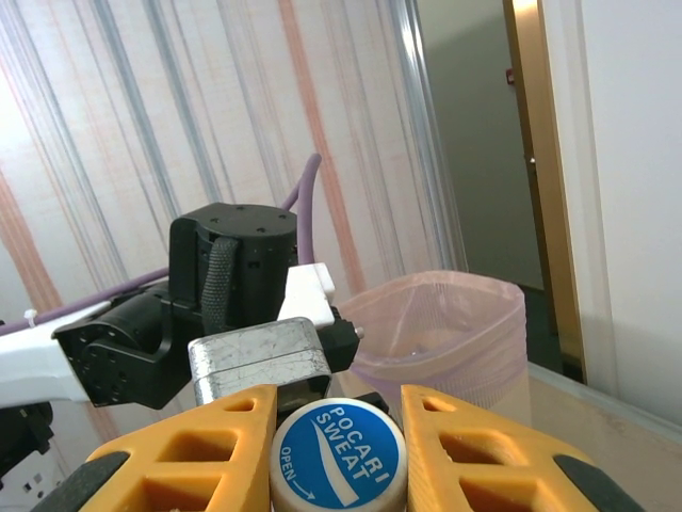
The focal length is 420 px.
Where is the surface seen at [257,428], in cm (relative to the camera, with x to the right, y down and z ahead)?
(-1.4, 3.0, 7.1)

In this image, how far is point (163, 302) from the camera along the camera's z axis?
23.7 cm

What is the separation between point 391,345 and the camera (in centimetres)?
70.5

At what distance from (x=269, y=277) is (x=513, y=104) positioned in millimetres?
2463

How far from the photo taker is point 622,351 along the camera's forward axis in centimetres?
76.3

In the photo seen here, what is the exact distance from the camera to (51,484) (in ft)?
1.337

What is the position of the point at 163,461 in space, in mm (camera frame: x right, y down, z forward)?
(-26, 31, 62)

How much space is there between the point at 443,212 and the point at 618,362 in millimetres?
442

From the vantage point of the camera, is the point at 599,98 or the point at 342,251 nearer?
the point at 599,98

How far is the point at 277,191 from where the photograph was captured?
0.792 meters

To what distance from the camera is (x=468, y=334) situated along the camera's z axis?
489 mm

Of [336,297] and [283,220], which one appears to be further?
[336,297]

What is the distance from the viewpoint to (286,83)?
772 mm

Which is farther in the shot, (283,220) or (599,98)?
(599,98)

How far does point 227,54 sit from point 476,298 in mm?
579

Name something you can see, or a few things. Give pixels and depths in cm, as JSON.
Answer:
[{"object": "Pocari Sweat cap", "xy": [337, 461], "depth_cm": 8.1}]

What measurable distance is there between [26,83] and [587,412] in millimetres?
1033

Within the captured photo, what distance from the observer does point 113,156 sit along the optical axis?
667mm
